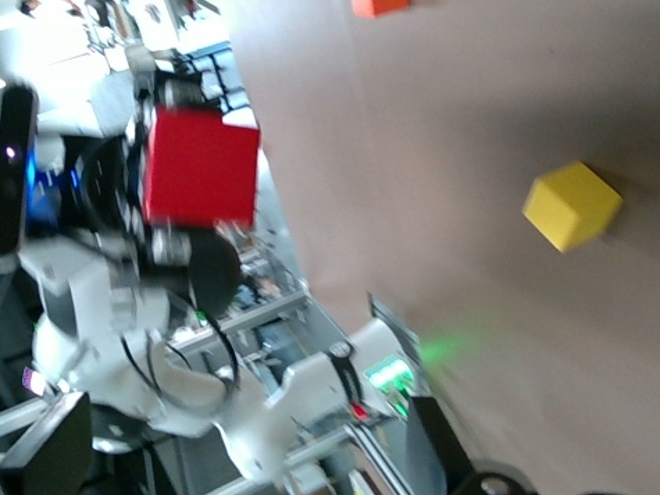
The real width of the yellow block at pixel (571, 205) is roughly 7.6 centimetres.
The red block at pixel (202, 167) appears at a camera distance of 25.9 centimetres.
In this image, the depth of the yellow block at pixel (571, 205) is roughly 45.0 centimetres.
